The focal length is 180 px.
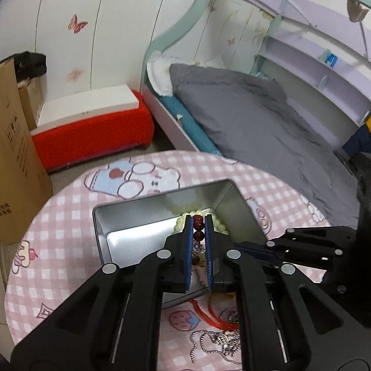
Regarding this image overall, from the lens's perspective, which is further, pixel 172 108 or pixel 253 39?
pixel 253 39

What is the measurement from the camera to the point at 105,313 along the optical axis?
46 mm

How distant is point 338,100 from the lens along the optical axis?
864mm

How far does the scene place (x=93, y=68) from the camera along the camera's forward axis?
841 millimetres

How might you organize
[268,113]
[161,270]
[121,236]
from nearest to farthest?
[161,270], [121,236], [268,113]

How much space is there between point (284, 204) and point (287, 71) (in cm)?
162.3

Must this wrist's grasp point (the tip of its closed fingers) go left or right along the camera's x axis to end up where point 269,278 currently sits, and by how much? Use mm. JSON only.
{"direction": "right", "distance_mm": 28}

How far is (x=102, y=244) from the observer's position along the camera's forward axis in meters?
0.130

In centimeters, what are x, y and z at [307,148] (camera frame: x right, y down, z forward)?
(68.9, -20.3, 81.1)

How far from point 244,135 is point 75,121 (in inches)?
35.05

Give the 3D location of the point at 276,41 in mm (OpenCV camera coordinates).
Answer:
(846, -1383, 1094)

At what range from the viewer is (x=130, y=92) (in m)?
0.990

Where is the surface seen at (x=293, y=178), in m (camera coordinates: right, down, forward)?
(0.462, -0.025, 0.657)

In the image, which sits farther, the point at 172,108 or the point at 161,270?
the point at 172,108

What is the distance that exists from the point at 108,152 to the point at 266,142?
36.41 inches

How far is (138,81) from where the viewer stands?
1.102 metres

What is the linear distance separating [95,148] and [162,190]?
921 millimetres

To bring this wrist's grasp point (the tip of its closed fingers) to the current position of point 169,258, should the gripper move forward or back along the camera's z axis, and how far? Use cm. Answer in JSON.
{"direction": "back", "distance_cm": 5.3}

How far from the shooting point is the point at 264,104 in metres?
1.013

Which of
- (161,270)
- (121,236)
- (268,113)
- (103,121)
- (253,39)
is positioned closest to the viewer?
(161,270)

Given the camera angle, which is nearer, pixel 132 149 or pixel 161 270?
pixel 161 270

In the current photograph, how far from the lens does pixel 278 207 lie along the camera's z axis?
0.265 m

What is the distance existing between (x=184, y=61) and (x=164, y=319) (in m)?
1.419

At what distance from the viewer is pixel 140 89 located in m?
1.150

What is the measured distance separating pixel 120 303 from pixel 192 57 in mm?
1484

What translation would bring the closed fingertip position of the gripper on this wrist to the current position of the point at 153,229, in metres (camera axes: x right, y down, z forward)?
(-0.047, 0.024, 0.067)

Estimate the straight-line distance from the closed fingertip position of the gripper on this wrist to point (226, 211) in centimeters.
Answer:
8.0
